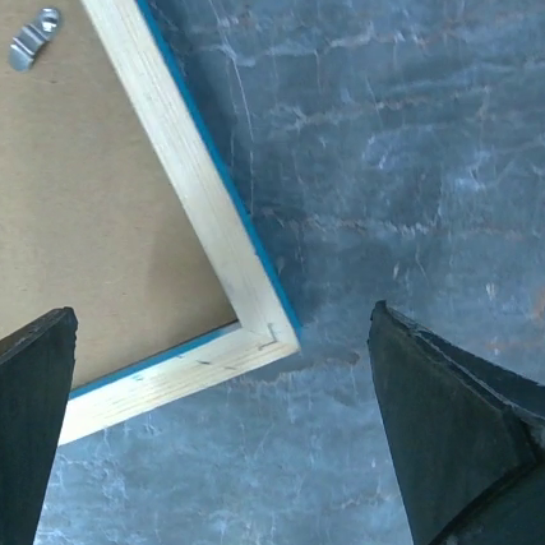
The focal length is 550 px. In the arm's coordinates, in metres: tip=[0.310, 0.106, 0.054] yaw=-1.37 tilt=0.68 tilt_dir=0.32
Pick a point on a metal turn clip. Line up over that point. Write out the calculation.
Metal turn clip: pixel (31, 41)
Where the gripper would land: (232, 283)
Offset right in the picture ≈ -0.067 m
Offset up in the picture ≈ 0.080 m
Picture right, in the arm's axes = (cos(yaw), sin(yaw)) = (cos(-1.37), sin(-1.37)) = (0.199, -0.980)
Picture up, in the arm's axes = (-sin(yaw), cos(yaw)) = (0.980, 0.199)
Move = offset right * picture right + offset up * picture up = -0.067 * (0.199, -0.980) + 0.080 * (0.980, 0.199) = (0.065, 0.082) m
New position = tip + move = (0.310, 0.106) + (0.065, 0.082) = (0.375, 0.188) m
Distance to move = sqrt(0.065^2 + 0.082^2) = 0.105 m
Already lined up (within 0.02 m)? 0.105 >= 0.02, so no
